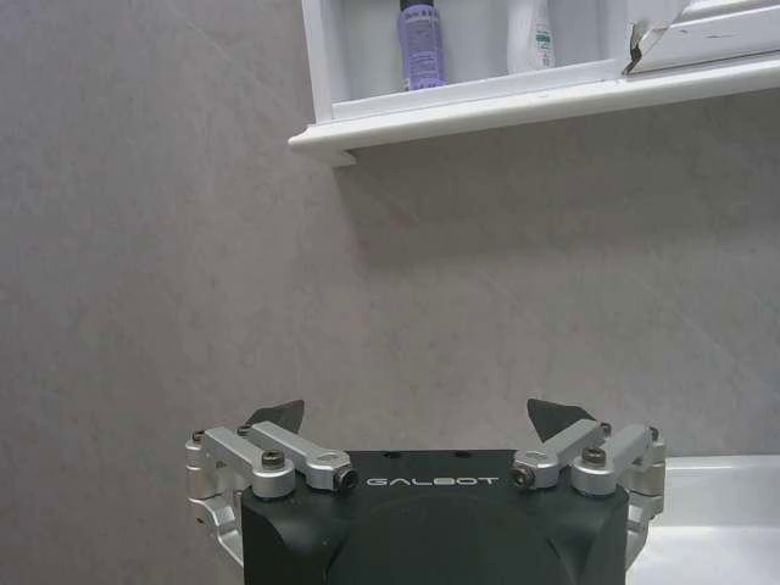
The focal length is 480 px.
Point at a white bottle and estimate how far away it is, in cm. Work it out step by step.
Pixel: (529, 39)
Edge pixels: (508, 37), (551, 37)
Span in pixels = 551 - 508 = 43 px
Physical span ≈ 3.8 cm
Depth = focal length · physical span / span in pixels = 480 · 3.8 / 43 = 42.4 cm
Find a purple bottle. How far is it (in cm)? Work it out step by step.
Pixel: (418, 21)
Edge pixels: (401, 45), (440, 42)
Span in pixels = √((440 - 401)² + (45 - 42)²) = 39 px
Physical span ≈ 3.7 cm
Depth = focal length · physical span / span in pixels = 480 · 3.7 / 39 = 45.5 cm
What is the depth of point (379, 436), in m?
0.575
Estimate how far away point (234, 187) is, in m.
0.554
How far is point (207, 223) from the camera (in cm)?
56.6
